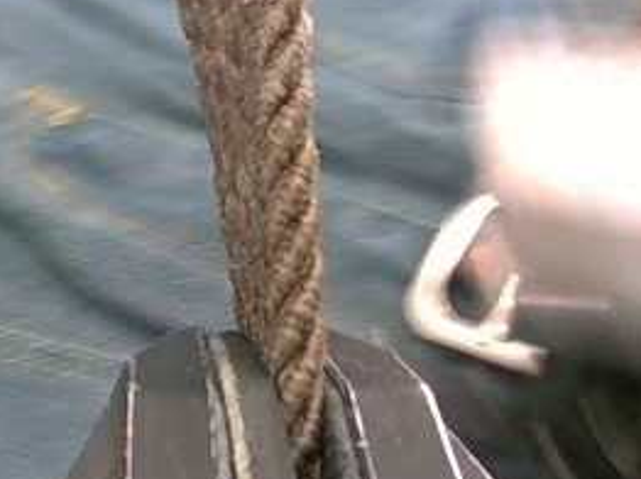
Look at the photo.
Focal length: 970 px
**How far off is the silver buckle @ (461, 294) from whoever took this picture (cm)?**
~27.1 cm

**How far off is the braided belt @ (245, 45) from whoever took this picture (cm)?**
~8.5 cm

**How far off is the spot at (277, 446) from whoever took this picture (cm)?**
~7.2 cm

**How far off is the spot at (99, 321) from whoever took this picture (cm)?**
~25.7 cm

**How far off is the spot at (155, 299) from whoever took this picture (cm)?**
~26.4 cm

**How far off is the spot at (407, 311) from whoever took this picture (cm)?**
~26.8 cm

